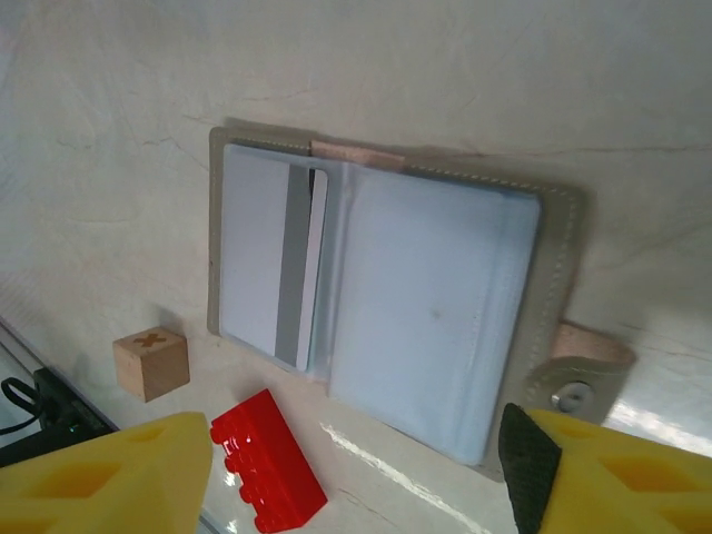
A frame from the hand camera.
[request] Which way should the end effector shift to line up with the silver-grey card at pixel column 267, row 267, left or right? Answer in a sentence.
[reply] To bring the tool in line with the silver-grey card at pixel column 267, row 267, nudge it left.
[request] How far apart sideways are the gripper tips and the card holder at pixel column 445, row 312, and in what direction, in cm? A rough figure will do. Answer in a sentence.
[reply] Taken left-right from the claw, the card holder at pixel column 445, row 312 is located 3 cm right.
[request] how far ahead of the gripper tips is the silver-grey card at pixel column 267, row 267 along its axis
[cm] A rough figure will do. Answer in a sentence.
[reply] The approach-axis offset between the TCP and the silver-grey card at pixel column 267, row 267 is 10 cm.
